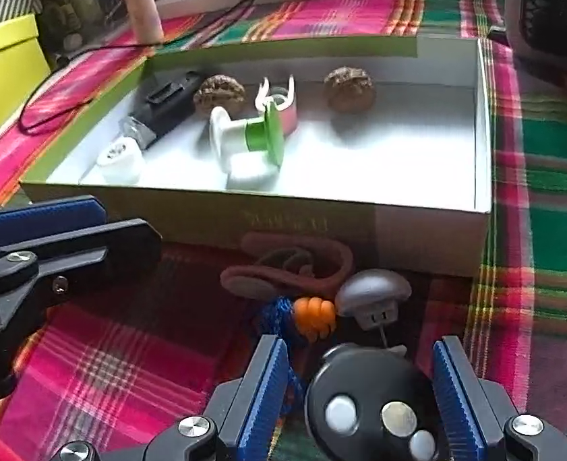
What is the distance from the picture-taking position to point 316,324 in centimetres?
12.7

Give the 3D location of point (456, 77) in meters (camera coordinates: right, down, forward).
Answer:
(0.101, -0.094, 0.223)

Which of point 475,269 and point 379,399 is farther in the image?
point 475,269

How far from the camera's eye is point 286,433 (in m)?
0.122

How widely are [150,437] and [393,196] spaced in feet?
0.457

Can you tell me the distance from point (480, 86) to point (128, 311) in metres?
0.196

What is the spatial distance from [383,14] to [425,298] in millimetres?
309

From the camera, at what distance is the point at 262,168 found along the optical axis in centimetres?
21.3

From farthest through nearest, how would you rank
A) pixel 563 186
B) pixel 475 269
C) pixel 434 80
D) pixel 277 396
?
pixel 434 80 → pixel 563 186 → pixel 475 269 → pixel 277 396

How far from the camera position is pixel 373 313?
4.91 inches

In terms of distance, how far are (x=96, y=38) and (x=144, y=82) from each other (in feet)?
1.197

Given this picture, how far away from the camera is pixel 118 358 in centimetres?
15.6

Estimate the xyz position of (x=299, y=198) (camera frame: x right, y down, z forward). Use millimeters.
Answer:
(5, -11, 139)

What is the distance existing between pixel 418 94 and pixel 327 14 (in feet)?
0.641

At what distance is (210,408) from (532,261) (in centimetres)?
12.8

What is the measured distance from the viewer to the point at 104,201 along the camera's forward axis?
0.184 metres

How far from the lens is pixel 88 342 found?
16.5cm

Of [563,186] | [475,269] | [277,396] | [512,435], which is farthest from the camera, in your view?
[563,186]

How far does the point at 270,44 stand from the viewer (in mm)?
254

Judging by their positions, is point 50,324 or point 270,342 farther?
point 50,324

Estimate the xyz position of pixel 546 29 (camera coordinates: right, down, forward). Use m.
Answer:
(0.164, -0.135, 0.207)

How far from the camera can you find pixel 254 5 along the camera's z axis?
0.442 metres

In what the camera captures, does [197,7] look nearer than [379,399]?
No
